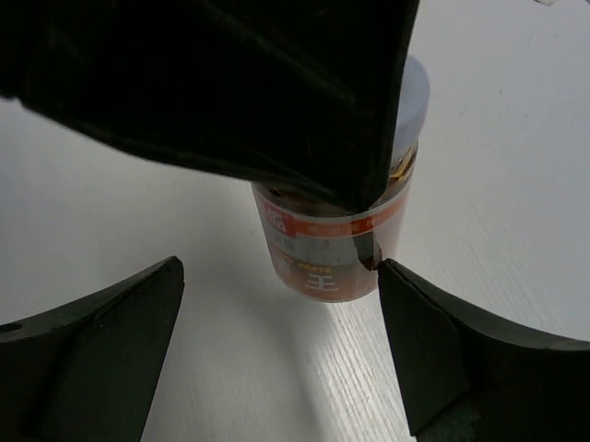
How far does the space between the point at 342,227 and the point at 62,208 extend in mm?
270

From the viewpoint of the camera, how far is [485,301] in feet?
0.894

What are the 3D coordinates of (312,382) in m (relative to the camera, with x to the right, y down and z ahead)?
(0.011, 0.105, 0.242)

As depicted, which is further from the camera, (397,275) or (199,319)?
(199,319)

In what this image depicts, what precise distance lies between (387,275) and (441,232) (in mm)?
183

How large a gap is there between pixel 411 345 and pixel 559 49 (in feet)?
1.528

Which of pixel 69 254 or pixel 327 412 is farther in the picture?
pixel 69 254

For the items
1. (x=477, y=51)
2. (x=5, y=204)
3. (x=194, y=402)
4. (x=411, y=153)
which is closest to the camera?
(x=411, y=153)

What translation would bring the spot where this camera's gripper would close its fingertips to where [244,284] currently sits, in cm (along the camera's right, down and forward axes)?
(-3.1, 2.7, 12.1)

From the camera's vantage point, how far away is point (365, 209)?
3.91 inches

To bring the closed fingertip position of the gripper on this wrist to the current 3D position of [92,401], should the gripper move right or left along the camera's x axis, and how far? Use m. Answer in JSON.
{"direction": "left", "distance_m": 0.041}

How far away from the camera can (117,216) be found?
290mm

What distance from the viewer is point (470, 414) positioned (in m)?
0.073

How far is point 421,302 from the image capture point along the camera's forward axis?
10.0cm

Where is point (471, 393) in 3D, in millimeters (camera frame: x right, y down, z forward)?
(35, 34, 72)

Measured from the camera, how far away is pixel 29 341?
65mm

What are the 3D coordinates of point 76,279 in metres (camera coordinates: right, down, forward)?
(-0.162, 0.039, 0.266)

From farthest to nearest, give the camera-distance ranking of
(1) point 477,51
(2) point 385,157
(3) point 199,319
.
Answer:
(1) point 477,51
(3) point 199,319
(2) point 385,157

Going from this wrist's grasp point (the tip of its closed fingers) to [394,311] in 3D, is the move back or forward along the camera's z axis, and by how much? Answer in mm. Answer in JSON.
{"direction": "back", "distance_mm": 22}

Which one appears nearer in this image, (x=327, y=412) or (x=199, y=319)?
(x=327, y=412)

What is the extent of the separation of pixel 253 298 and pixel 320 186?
0.631 feet

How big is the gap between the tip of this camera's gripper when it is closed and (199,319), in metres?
0.134

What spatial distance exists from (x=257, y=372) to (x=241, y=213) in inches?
4.86

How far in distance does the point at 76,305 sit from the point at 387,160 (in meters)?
0.088

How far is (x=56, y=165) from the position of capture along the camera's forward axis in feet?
1.015

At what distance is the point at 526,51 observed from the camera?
40.3 centimetres

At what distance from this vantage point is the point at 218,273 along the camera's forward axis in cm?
27.3
